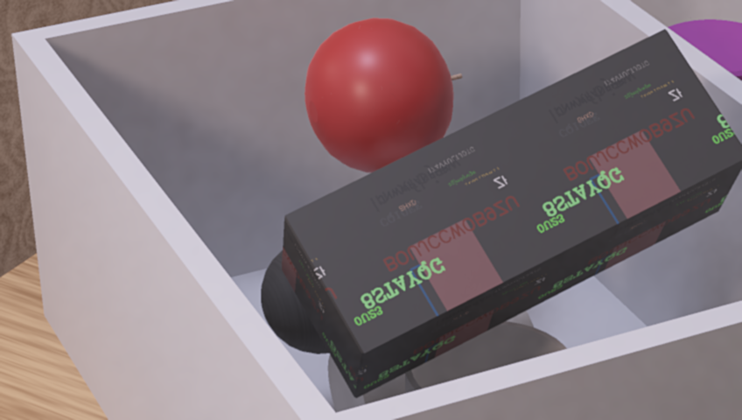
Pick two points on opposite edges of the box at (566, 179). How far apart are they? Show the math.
Physical size ~ 20.4 cm
Edge pixels: (307, 313), (714, 103)
Size in the image = sqrt((714 - 307)**2 + (313 - 103)**2) = 458 px
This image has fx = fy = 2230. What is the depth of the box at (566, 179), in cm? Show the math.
Depth = focal length * physical size / size in the image = 2230 * 20.4 / 458 = 99.3 cm
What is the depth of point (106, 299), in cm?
108.1
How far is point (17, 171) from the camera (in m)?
1.516
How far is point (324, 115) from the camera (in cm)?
110.3
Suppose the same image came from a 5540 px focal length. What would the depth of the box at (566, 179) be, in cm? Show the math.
Depth = focal length * physical size / size in the image = 5540 * 20.4 / 458 = 246.8 cm
